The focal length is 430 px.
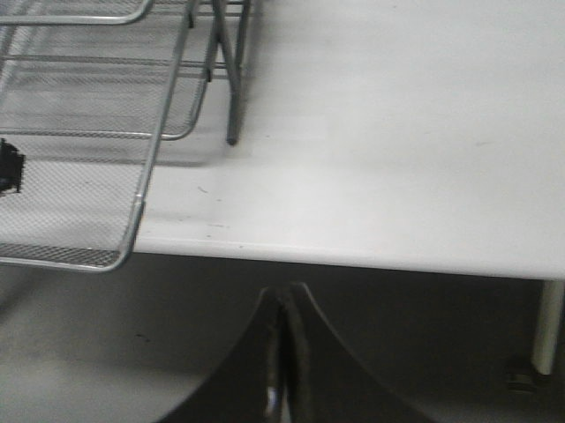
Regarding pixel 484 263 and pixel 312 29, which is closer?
pixel 484 263

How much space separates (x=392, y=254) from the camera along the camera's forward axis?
0.374 metres

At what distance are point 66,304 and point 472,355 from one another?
1.041 m

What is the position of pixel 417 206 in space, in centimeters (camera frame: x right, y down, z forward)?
(12.3, 0.5, 39.1)

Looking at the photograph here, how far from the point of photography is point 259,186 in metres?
0.416

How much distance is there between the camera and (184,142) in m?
0.447

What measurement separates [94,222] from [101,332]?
0.845 meters

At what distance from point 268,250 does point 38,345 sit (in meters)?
1.034

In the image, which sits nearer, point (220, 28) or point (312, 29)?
point (220, 28)

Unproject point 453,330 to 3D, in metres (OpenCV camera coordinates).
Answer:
(0.413, 0.309, 1.043)

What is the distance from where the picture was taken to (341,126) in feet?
1.438

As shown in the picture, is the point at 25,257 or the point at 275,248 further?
the point at 275,248

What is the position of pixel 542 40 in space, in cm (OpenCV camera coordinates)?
(27.8, -17.1, 46.4)

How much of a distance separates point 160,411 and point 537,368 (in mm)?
868

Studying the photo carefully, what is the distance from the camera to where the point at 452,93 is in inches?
17.45

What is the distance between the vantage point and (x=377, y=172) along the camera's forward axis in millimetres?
410

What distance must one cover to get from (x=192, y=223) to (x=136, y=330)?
2.770 ft

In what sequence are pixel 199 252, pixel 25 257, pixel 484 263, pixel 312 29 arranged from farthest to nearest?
1. pixel 312 29
2. pixel 199 252
3. pixel 484 263
4. pixel 25 257

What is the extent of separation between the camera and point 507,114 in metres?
0.426

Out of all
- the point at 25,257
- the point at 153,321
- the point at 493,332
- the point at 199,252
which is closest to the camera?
the point at 25,257

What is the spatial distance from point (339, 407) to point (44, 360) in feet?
4.220

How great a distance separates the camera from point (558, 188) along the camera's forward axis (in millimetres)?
387

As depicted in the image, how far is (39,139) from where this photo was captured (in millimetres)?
468
